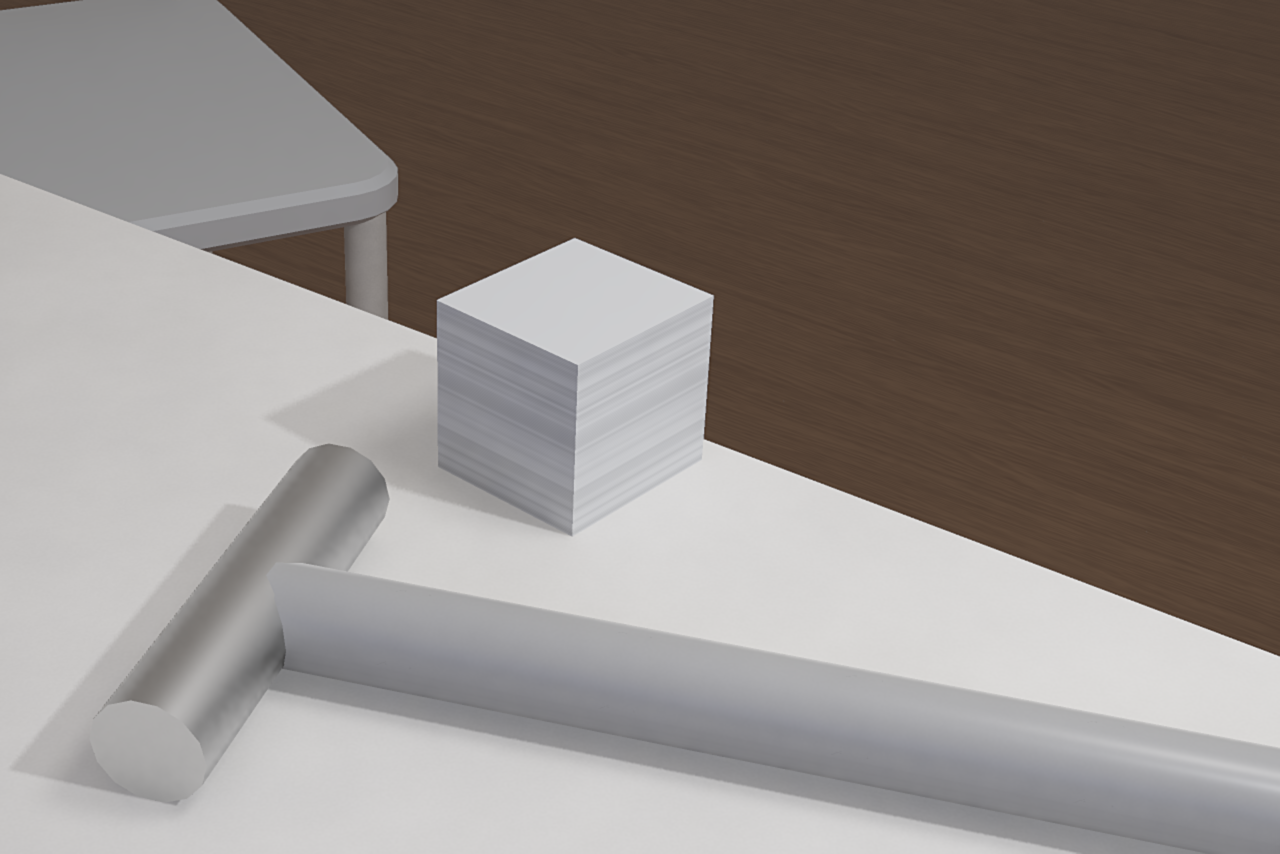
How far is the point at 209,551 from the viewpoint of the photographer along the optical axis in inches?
20.64

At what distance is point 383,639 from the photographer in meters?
0.462

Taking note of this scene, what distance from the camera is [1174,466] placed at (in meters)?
1.966

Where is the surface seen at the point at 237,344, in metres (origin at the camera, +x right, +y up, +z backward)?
(-0.122, 0.025, -0.619)

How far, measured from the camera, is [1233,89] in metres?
2.854

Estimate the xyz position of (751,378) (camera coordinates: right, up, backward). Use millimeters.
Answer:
(113, 49, -2078)

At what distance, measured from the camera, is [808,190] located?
2489 millimetres

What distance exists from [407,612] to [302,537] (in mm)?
39

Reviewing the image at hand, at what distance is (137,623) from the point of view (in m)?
0.496

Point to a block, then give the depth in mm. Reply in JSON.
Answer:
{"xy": [572, 383], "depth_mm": 515}

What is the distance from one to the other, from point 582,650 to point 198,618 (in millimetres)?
85

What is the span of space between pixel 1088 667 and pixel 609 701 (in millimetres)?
124

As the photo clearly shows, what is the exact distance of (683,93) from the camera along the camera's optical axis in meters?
2.747

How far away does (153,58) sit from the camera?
150.5 centimetres

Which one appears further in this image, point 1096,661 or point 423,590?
point 1096,661

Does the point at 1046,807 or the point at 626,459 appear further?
the point at 626,459

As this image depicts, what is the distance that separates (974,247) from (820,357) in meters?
0.346

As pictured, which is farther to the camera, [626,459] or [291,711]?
[626,459]
